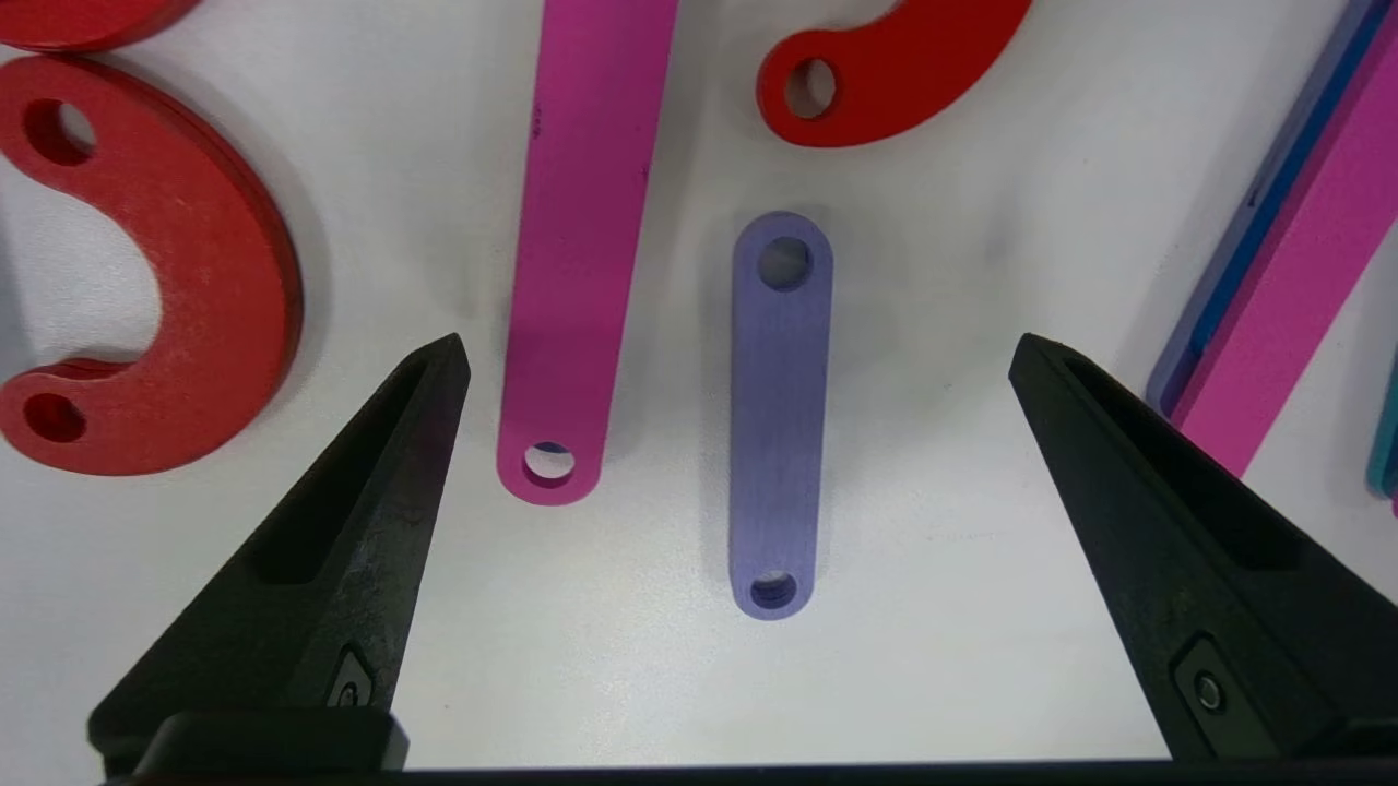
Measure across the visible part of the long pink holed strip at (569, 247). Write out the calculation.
Physical size: about 2.0 cm
Edges: (517, 241), (635, 255)
Apparent size = sqrt((635 - 517)^2 + (255 - 241)^2) = 119 px
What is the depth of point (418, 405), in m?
0.10
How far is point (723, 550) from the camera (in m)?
0.16
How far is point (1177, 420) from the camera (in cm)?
14.2
